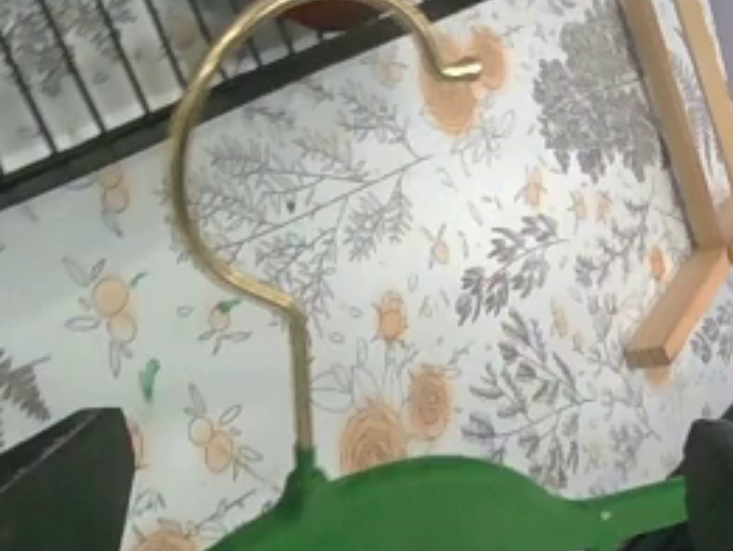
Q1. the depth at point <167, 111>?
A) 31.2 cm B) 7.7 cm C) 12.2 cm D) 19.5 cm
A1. A

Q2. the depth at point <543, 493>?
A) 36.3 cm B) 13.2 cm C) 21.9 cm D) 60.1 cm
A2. C

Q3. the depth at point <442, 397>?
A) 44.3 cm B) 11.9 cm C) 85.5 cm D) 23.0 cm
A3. A

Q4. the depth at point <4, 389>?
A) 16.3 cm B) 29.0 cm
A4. B

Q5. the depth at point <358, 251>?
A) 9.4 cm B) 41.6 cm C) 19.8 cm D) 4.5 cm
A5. B

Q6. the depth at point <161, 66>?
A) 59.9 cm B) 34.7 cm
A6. B

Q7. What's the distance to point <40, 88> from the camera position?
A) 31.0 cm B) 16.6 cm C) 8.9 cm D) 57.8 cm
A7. A

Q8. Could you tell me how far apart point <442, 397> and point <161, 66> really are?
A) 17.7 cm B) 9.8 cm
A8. A

